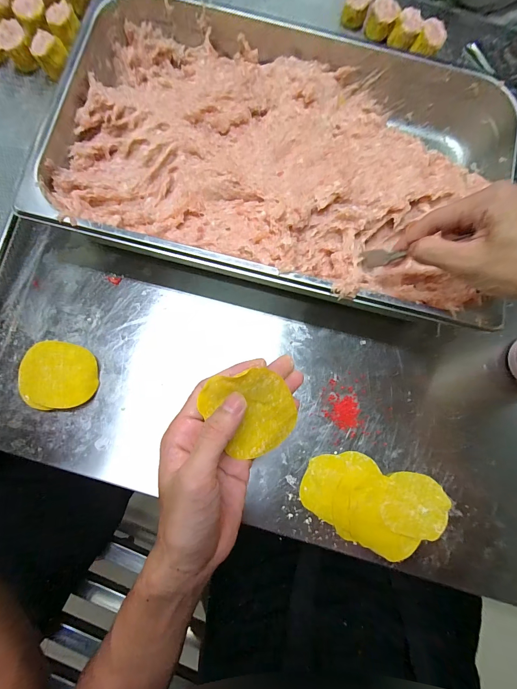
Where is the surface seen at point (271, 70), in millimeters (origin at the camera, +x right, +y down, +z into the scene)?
(12, -329, 446)

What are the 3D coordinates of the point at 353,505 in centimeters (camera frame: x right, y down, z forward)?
(10.5, 18.3, 32.4)

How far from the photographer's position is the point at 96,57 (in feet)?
1.382

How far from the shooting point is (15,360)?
0.338 meters

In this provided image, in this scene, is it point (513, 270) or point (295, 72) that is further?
point (295, 72)

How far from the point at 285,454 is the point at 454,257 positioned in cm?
24.6

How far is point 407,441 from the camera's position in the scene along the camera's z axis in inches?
14.20

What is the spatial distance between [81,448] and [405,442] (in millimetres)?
375

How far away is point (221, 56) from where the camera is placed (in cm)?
47.4

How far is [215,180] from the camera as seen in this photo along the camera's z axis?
0.380 meters

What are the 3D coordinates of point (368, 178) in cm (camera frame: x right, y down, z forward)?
(12.6, -18.7, 41.4)

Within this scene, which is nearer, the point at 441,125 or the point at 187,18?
the point at 187,18

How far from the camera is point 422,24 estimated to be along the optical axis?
20.69 inches

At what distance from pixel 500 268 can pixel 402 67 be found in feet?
1.089

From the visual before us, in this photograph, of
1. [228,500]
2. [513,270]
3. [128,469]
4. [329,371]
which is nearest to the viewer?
[228,500]

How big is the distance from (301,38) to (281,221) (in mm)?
270

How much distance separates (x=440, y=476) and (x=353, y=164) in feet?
1.250

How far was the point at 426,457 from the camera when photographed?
1.173 feet

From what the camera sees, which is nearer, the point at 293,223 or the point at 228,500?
the point at 228,500

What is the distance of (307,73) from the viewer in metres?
0.448

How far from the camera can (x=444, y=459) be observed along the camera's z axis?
359mm

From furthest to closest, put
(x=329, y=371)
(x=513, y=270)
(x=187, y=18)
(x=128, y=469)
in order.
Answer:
(x=187, y=18), (x=329, y=371), (x=128, y=469), (x=513, y=270)

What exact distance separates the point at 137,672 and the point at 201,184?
48.8cm
